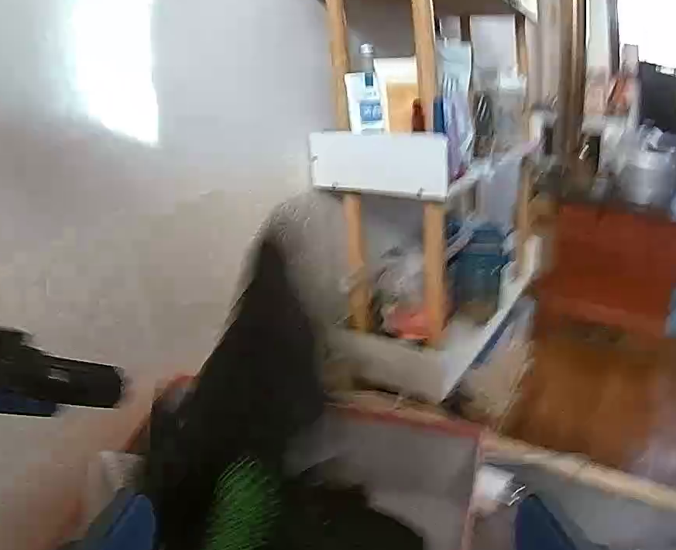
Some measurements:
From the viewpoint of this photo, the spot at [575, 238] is 1.330 meters away.
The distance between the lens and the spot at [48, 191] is 0.368 meters.
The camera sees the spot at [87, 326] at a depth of 0.416 meters.
